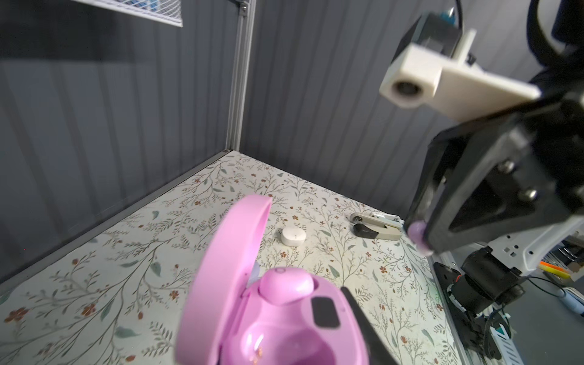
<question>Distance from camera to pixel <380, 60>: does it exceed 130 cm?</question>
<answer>No</answer>
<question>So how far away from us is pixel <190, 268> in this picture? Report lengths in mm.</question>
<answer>382</answer>
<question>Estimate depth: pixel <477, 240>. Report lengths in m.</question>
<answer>0.131</answer>
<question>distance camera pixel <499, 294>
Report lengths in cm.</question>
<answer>38.8</answer>
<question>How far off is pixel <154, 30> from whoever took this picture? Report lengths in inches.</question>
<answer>15.5</answer>
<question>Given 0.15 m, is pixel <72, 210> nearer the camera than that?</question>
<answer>No</answer>
